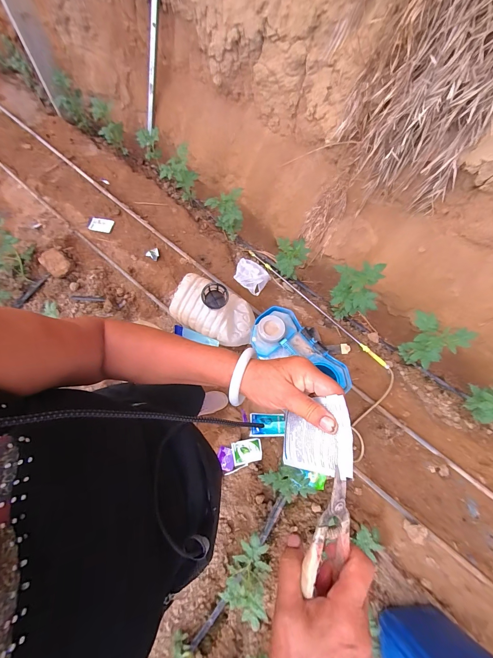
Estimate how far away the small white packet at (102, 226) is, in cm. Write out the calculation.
Opposite edges: (88, 223), (113, 227)
Actual span: about 14.8 cm
Apparent span = sqrt((113 - 88)^2 + (227 - 223)^2) = 25 px
Focal length: about 270 px
Depth = focal length * actual span / apparent span = 270 * 14.8 / 25 = 159.8 cm
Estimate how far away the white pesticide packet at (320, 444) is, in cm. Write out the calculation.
Opposite edges: (331, 395), (331, 477)
Actual span: about 9.4 cm
Apparent span = 477 - 395 = 82 px
Depth = focal length * actual span / apparent span = 270 * 9.4 / 82 = 31.0 cm
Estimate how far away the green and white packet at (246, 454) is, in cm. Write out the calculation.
Opposite edges: (232, 455), (262, 449)
Actual span: about 12.7 cm
Apparent span = sqrt((262 - 232)^2 + (455 - 449)^2) = 31 px
Depth = focal length * actual span / apparent span = 270 * 12.7 / 31 = 110.6 cm
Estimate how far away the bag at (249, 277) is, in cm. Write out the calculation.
Opposite edges: (236, 265), (265, 286)
Actual span: about 19.2 cm
Apparent span = sqrt((265 - 236)^2 + (286 - 265)^2) = 36 px
Depth = focal length * actual span / apparent span = 270 * 19.2 / 36 = 144.0 cm
